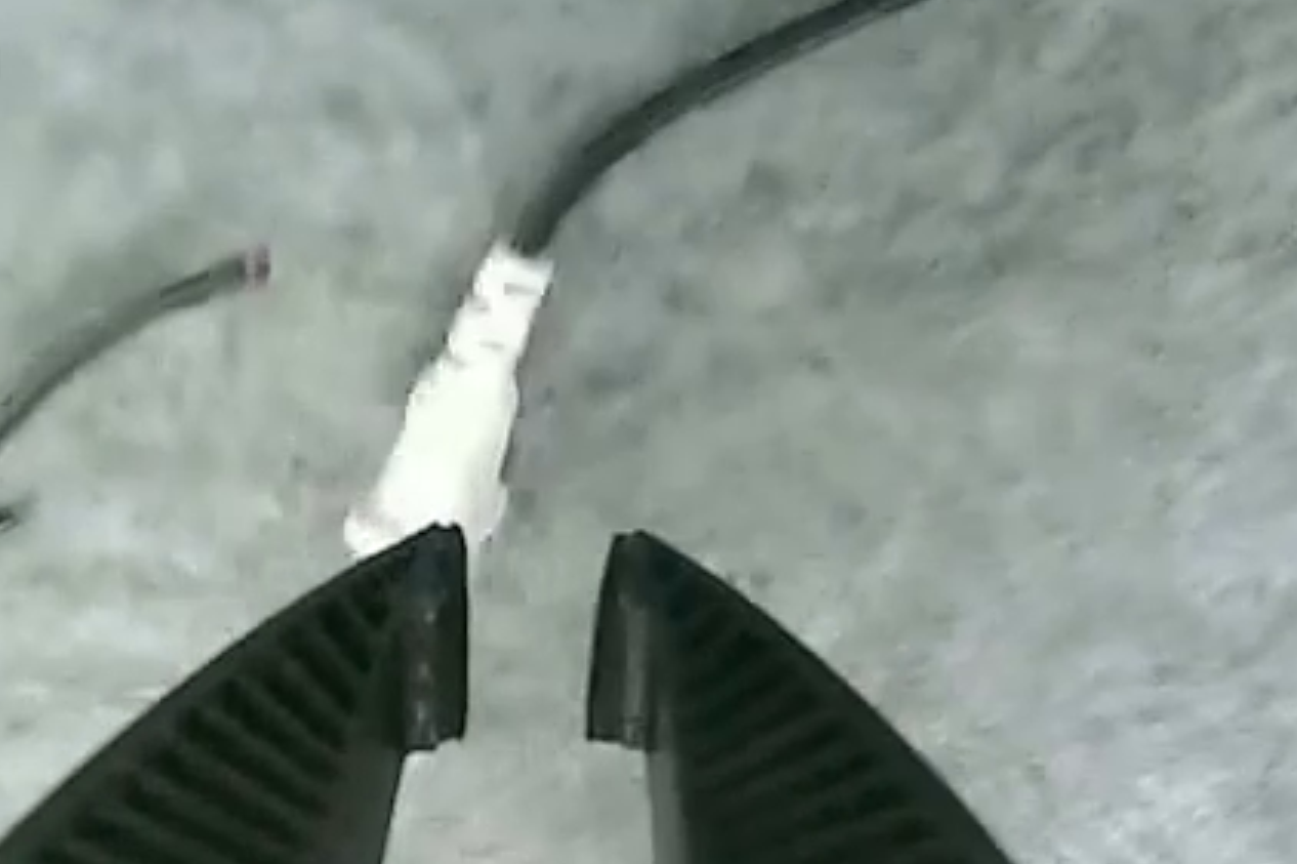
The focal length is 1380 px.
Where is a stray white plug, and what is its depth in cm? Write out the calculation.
Position in the image: (441, 478)
Edge pixels: (413, 389), (509, 437)
Size in pixels = √((509 - 413)² + (437 - 389)²) = 107 px
True size ≈ 1.4 cm
Depth = focal length × true size / size in pixels = 1380 × 1.4 / 107 = 18.1 cm
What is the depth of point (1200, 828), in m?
0.225
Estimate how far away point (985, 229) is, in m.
0.164
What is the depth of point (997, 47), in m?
0.152
